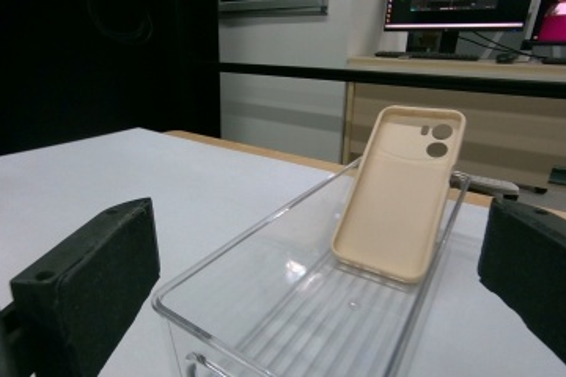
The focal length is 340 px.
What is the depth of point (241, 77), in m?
1.780
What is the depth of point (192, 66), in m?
1.576
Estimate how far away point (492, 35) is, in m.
1.705
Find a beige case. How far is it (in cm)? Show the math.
Location: (384, 241)
Endpoints: (358, 172), (443, 201)
Apparent size = √((443 - 358)² + (201 - 172)²) = 90 px
Physical size ≈ 7.7 cm
Distance from the camera = focal length · physical size / apparent size = 340 · 7.7 / 90 = 29.1 cm
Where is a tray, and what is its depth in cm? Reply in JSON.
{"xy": [272, 310], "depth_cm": 23.8}
